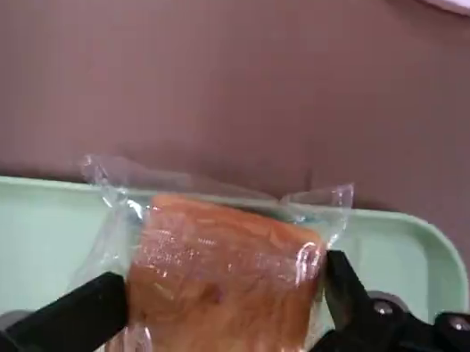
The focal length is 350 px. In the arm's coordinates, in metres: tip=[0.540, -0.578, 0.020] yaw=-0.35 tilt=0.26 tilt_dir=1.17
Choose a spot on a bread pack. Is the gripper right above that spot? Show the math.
Bread pack: pixel (226, 282)
Going straight down, the gripper lands at: (225, 255)
Error right in the image ~ 0.002 m
Error up in the image ~ -0.005 m
Image right, in the arm's axes = (cos(yaw), sin(yaw)) = (cos(-0.35), sin(-0.35)) = (0.939, -0.343)
Image up, in the arm's axes = (-sin(yaw), cos(yaw)) = (0.343, 0.939)
Move = error right * image right + error up * image up = 0.002 * (0.939, -0.343) + (-0.005) * (0.343, 0.939) = (0.000, -0.005) m
Target = tip + move = (0.540, -0.578) + (0.000, -0.005) = (0.540, -0.583) m
Distance to move = sqrt(0.000**2 + (-0.005)**2) = 0.005 m
Lined up (within 0.02 m)? 0.005 < 0.02, so yes
